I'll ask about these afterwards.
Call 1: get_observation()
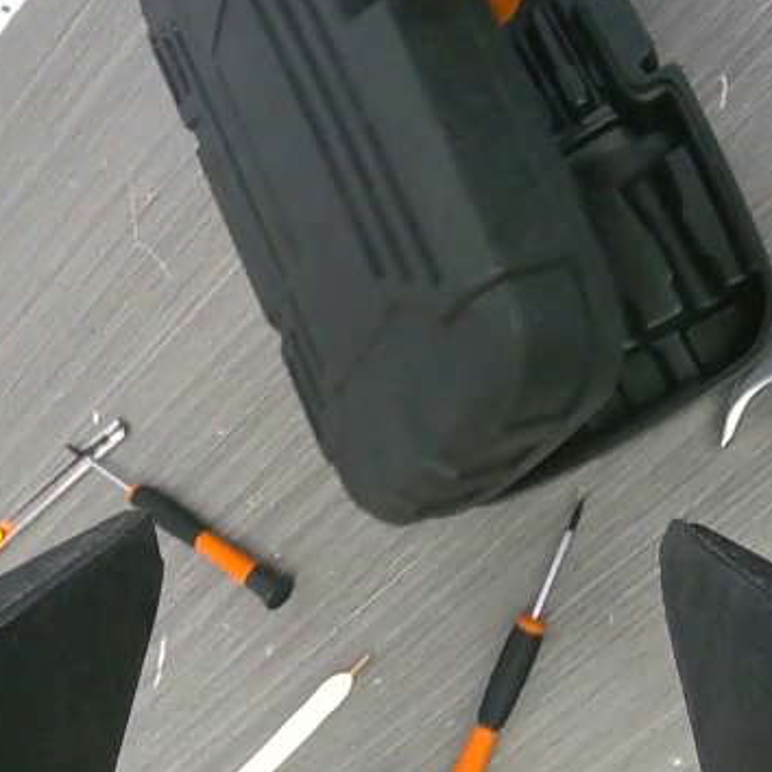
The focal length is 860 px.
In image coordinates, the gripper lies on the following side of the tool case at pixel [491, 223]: left.
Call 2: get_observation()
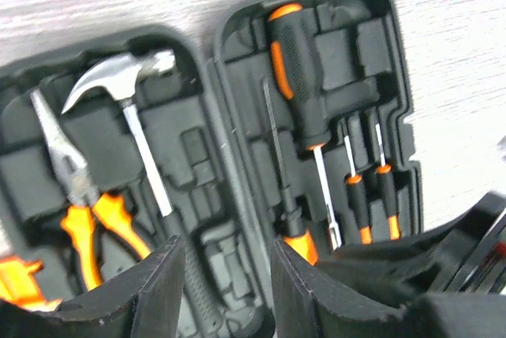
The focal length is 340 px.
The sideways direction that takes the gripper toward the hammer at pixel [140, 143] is left.
